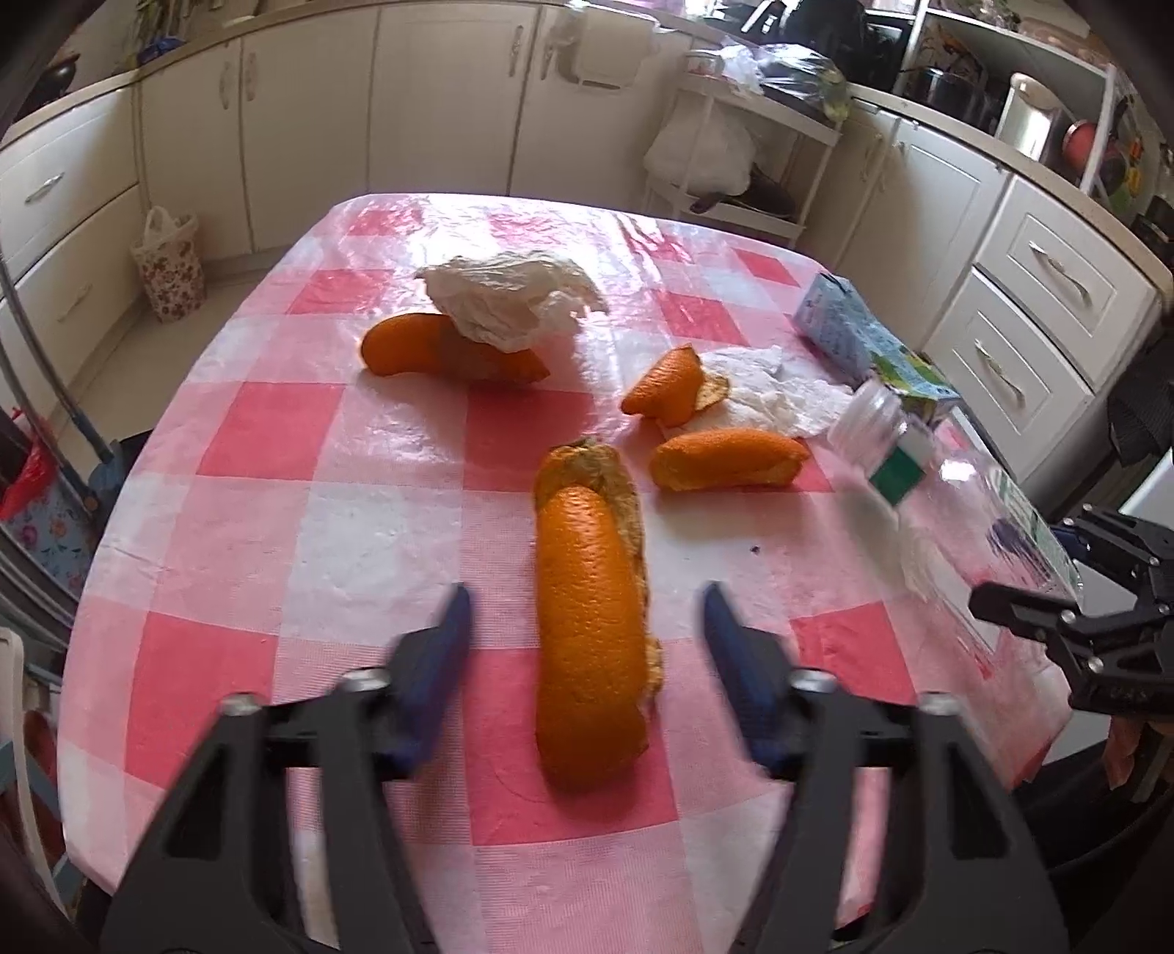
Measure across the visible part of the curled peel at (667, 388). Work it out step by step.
Actual size ≈ 2.7 cm
Endpoints: (647, 369), (694, 413)
Size in pixels = sqrt((694 - 647)^2 + (413 - 369)^2) = 64 px
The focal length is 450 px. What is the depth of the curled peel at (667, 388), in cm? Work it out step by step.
Distance from the camera = focal length * actual size / size in pixels = 450 * 2.7 / 64 = 19.0 cm
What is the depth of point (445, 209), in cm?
31.8
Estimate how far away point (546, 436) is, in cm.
17.9
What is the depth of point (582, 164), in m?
0.916
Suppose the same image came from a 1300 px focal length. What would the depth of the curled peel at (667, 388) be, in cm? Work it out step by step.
Distance from the camera = focal length * actual size / size in pixels = 1300 * 2.7 / 64 = 54.8 cm
